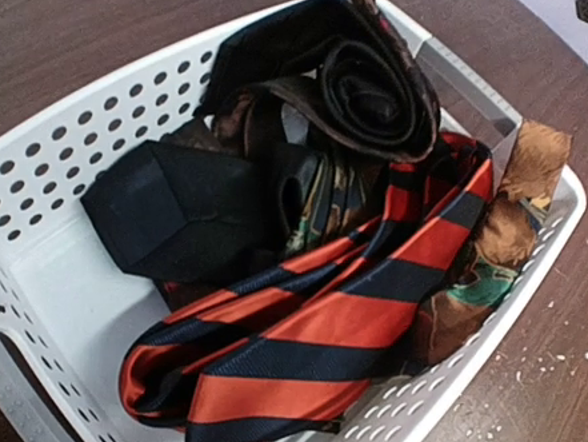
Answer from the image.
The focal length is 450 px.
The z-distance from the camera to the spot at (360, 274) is 18.9 cm.
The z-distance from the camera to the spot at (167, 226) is 22.8 cm.
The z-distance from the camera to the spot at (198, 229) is 23.0 cm.
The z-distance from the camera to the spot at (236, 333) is 18.8 cm.
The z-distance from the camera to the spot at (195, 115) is 26.4 cm.
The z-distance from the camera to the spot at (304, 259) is 19.8 cm.
